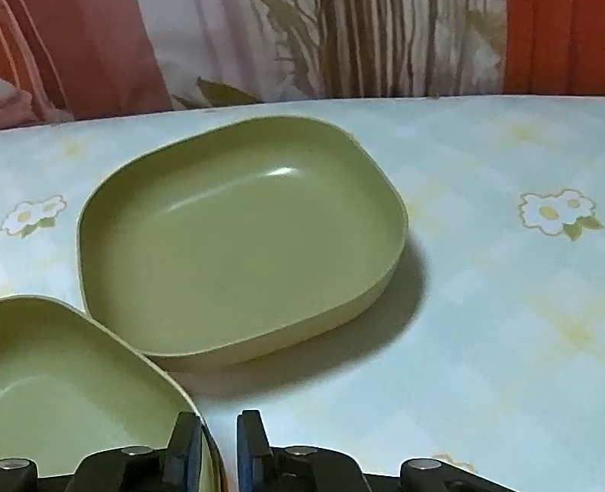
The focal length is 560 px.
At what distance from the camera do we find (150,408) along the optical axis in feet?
0.590

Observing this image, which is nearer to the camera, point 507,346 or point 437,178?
point 507,346

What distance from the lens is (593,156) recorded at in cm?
31.7

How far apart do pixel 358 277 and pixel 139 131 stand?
0.222 metres

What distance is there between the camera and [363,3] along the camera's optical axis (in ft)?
1.325

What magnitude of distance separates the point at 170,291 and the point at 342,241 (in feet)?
0.282

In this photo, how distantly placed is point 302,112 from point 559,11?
20.8 cm

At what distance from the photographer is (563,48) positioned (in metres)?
0.384

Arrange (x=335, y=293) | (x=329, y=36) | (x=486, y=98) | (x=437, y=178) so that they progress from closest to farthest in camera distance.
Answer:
1. (x=335, y=293)
2. (x=437, y=178)
3. (x=486, y=98)
4. (x=329, y=36)

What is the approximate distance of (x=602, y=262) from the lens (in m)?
0.258

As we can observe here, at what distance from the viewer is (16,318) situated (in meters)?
0.195

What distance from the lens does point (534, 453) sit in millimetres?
196

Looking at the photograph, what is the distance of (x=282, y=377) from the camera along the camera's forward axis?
0.235 m

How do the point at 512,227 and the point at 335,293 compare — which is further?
the point at 512,227

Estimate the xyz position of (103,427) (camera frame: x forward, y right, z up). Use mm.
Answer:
(186, -69, -63)

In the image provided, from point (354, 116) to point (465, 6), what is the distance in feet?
0.400

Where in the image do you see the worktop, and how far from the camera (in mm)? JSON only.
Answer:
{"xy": [587, 292], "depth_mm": 246}

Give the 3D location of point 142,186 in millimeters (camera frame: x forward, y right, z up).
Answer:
(308, -87, 34)
